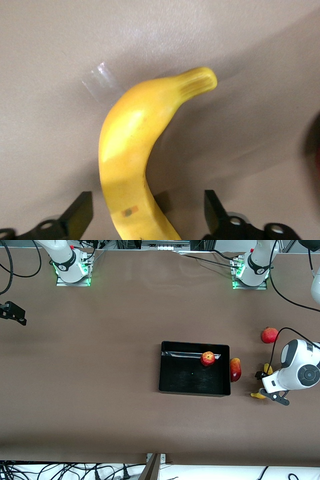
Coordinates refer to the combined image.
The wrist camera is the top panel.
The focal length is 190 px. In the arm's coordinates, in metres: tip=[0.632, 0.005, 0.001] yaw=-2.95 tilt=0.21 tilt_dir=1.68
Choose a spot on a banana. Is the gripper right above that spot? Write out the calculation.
Banana: at (134, 150)
Where the gripper would land: (149, 195)
Gap right in the image ≈ -0.005 m
Gap up in the image ≈ 0.053 m
Image right, in the arm's axes = (cos(yaw), sin(yaw)) = (cos(-2.95), sin(-2.95)) = (-0.982, -0.190)
Image up, in the arm's axes = (-sin(yaw), cos(yaw)) = (0.190, -0.982)
Move = gap right × image right + gap up × image up = -0.005 × (-0.982, -0.190) + 0.053 × (0.190, -0.982) = (0.015, -0.051) m
Target = tip + move = (0.632, 0.005) + (0.015, -0.051) = (0.647, -0.046) m
Distance to move = √(0.015² + (-0.051)²) = 0.053 m
Lined up (within 0.02 m)? 0.053 ≥ 0.02, so no
